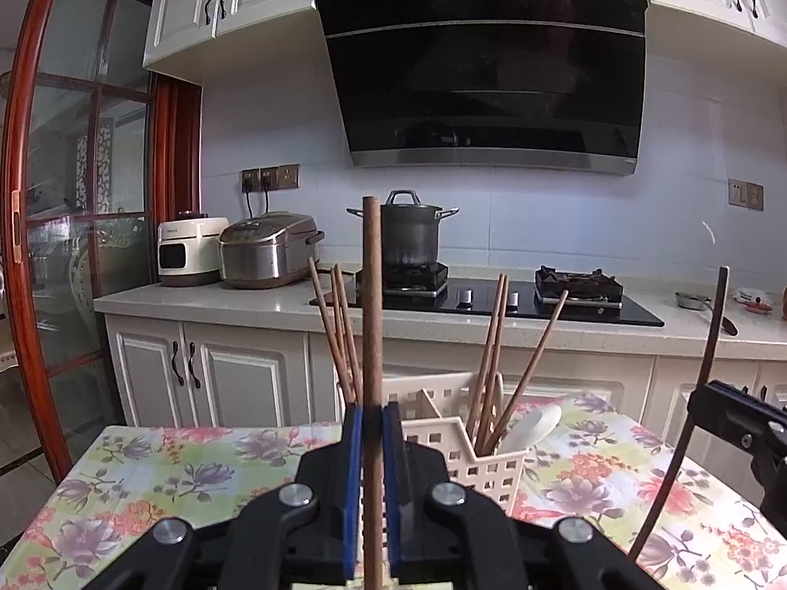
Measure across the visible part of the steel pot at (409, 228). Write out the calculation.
True size ≈ 16.5 cm
Edges: (419, 199), (419, 265)
Size in the image = 265 − 199 = 66 px
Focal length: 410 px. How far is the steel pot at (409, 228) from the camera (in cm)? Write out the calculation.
Distance = focal length × true size / size in the image = 410 × 16.5 / 66 = 102.5 cm
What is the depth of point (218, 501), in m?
0.39
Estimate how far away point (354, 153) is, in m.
1.23
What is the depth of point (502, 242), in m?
1.26
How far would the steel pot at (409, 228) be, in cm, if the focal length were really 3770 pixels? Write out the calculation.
Distance = focal length × true size / size in the image = 3770 × 16.5 / 66 = 942.5 cm
